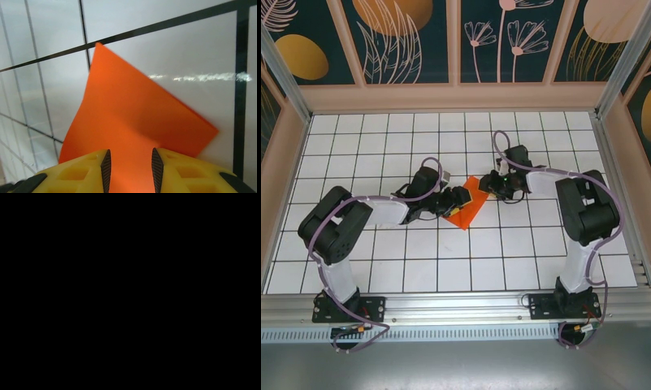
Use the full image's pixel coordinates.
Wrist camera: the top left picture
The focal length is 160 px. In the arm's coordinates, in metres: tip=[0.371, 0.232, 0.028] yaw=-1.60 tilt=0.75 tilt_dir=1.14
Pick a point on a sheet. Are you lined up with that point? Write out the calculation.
Sheet: at (128, 116)
Going straight down, the gripper lands at: (147, 146)
Error right in the image ≈ -0.015 m
Error up in the image ≈ 0.018 m
Image right, in the arm's axes = (cos(yaw), sin(yaw)) = (cos(-1.60), sin(-1.60)) = (-0.029, -1.000)
Image up, in the arm's axes = (-sin(yaw), cos(yaw)) = (1.000, -0.029)
Move = error right * image right + error up * image up = -0.015 * (-0.029, -1.000) + 0.018 * (1.000, -0.029) = (0.018, 0.014) m
New position = tip + move = (0.371, 0.232) + (0.018, 0.014) = (0.389, 0.246) m
Length of the move = sqrt(0.018^2 + 0.014^2) = 0.023 m
Lined up (within 0.02 m)? 0.023 >= 0.02, so no
